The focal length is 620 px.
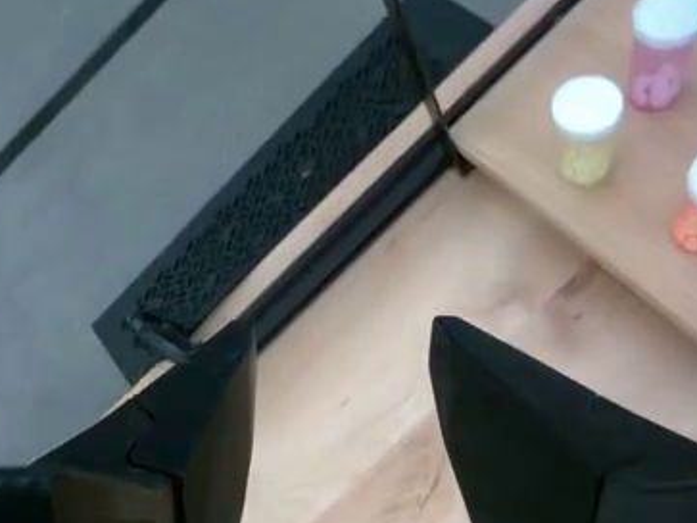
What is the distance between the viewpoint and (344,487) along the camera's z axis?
13.66 inches

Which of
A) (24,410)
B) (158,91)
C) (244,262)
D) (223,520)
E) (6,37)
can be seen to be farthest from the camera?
(6,37)

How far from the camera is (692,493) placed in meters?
0.05

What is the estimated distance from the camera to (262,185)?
73.9 cm

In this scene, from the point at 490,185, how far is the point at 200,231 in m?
0.46

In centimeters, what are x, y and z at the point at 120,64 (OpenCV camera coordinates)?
(-65.8, -56.5, 170.5)

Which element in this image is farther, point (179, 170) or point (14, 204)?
point (14, 204)

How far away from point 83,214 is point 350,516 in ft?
4.79

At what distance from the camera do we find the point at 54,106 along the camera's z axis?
1745mm

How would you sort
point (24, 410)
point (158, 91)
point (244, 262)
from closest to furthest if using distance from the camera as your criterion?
point (244, 262)
point (24, 410)
point (158, 91)

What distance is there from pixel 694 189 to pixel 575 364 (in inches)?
4.86

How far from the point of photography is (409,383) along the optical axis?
35.3 centimetres

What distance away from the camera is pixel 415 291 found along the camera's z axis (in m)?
0.37

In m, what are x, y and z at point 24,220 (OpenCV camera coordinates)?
(-0.912, -0.115, 1.653)

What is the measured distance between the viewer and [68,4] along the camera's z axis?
1.85 meters

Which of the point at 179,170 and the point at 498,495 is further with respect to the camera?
the point at 179,170

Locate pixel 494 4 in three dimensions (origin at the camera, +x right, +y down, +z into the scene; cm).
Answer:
(31.9, -57.0, 139.8)

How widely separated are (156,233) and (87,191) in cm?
28.0

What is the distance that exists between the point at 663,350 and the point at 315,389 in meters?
0.18

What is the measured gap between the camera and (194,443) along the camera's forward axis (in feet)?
0.21

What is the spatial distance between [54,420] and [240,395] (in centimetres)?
155.6

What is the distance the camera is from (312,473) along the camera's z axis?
0.35 m
